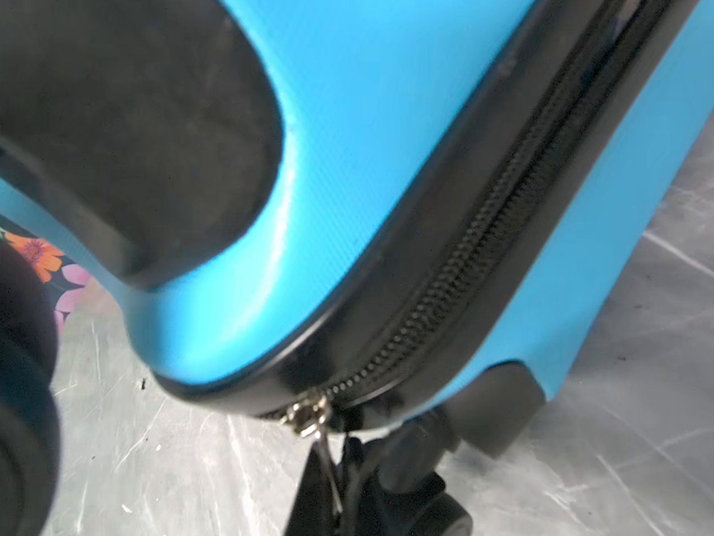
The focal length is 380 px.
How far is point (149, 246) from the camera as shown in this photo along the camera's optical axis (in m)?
0.059

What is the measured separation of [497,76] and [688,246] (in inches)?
7.76

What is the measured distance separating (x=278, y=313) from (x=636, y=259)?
21.3 cm

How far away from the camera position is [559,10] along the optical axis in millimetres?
65

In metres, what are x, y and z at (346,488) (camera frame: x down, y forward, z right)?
(0.041, 0.077, -0.002)

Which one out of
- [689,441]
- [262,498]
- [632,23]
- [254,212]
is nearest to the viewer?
[254,212]

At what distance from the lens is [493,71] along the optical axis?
6.4 centimetres

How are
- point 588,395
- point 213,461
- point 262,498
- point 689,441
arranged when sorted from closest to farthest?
point 689,441 < point 588,395 < point 262,498 < point 213,461

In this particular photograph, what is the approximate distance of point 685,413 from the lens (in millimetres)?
176

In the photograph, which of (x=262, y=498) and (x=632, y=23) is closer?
(x=632, y=23)

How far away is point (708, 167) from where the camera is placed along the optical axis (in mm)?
208

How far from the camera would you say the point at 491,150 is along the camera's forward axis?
0.220 feet

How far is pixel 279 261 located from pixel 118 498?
0.402 meters

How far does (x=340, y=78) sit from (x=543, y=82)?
40 mm

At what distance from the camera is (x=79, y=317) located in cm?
56.3

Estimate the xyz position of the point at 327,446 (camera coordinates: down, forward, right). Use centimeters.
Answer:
(3.5, 8.2, -0.6)

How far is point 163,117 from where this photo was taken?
1.92 inches

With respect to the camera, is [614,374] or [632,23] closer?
[632,23]

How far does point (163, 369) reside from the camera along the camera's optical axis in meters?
0.082

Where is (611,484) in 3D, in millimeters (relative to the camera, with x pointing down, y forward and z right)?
(89, 179, 111)

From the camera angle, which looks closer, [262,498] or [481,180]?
[481,180]

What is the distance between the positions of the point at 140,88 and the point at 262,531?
0.927ft

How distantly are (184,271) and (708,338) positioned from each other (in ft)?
0.732
